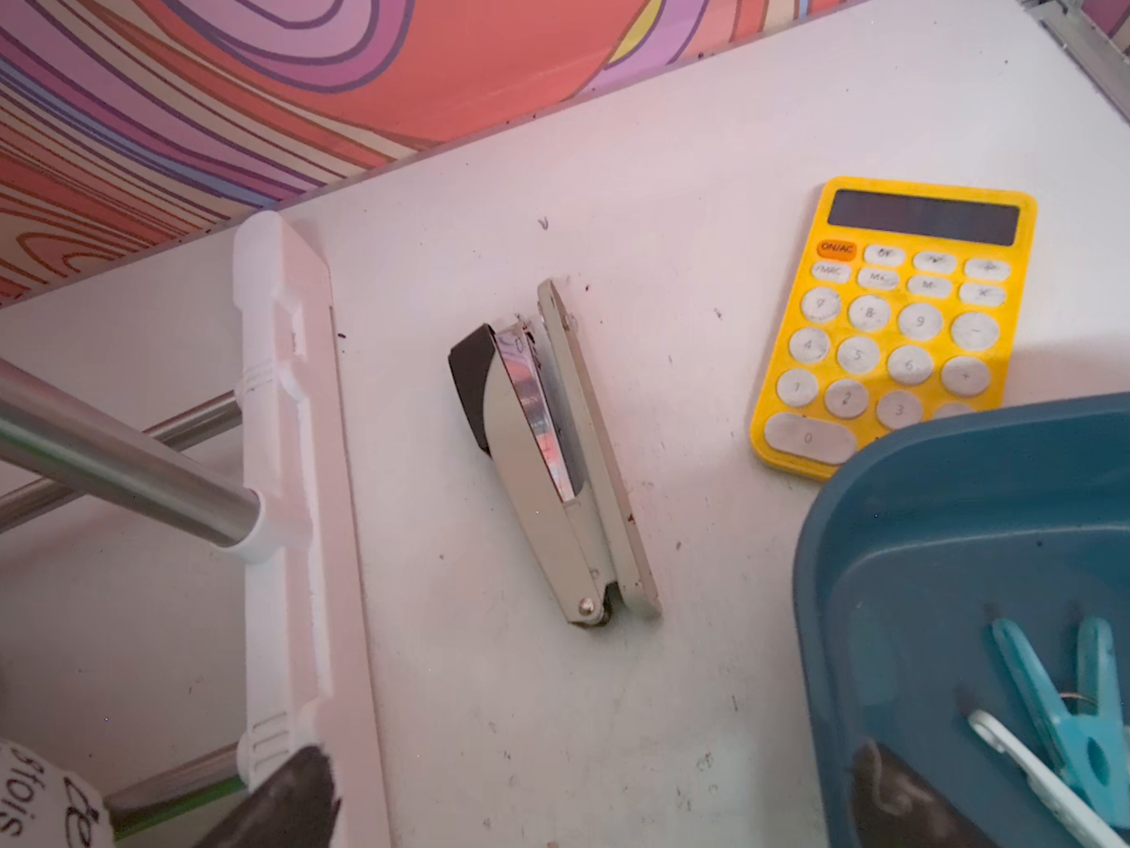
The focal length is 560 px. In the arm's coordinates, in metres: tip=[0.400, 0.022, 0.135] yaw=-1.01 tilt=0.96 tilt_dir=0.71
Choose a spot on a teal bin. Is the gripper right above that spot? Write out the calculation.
Teal bin: pixel (1024, 449)
Spot straight below the gripper: (662, 778)
Gap right in the image: about 0.119 m
Gap up in the image: about 0.082 m
Image right, in the arm's axes = (cos(yaw), sin(yaw)) = (cos(-1.01), sin(-1.01)) = (0.532, -0.847)
Image up, in the arm's axes = (-sin(yaw), cos(yaw)) = (0.847, 0.532)
Move = gap right * image right + gap up * image up = 0.119 * (0.532, -0.847) + 0.082 * (0.847, 0.532) = (0.133, -0.057) m
New position = tip + move = (0.400, 0.022) + (0.133, -0.057) = (0.533, -0.035) m
Length of the move = sqrt(0.133^2 + (-0.057)^2) = 0.145 m
Lined up (within 0.02 m)? 0.145 >= 0.02, so no
